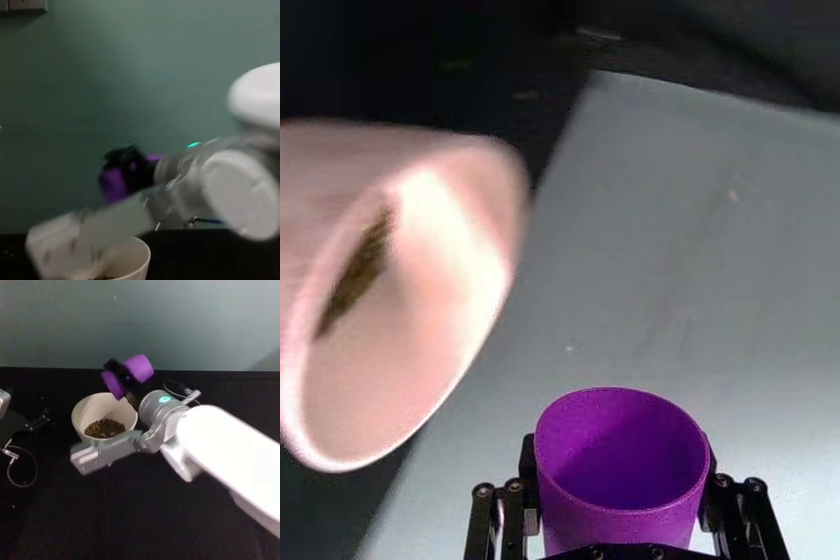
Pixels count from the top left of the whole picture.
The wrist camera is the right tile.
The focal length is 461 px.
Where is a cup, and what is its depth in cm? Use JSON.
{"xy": [619, 461], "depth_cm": 16.1}
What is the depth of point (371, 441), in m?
0.182
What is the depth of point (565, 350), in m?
0.721
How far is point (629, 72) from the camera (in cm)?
71.0
